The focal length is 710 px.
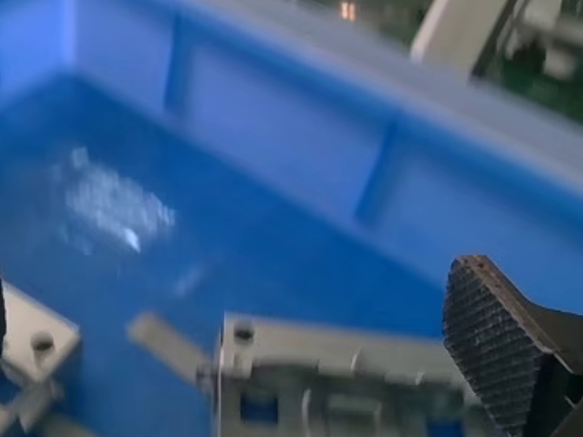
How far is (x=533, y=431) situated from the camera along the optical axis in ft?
0.409

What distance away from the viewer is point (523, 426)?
12.6 cm

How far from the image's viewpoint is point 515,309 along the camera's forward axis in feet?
0.430

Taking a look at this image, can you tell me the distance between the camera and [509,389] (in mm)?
131

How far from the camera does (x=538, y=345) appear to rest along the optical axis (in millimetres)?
121
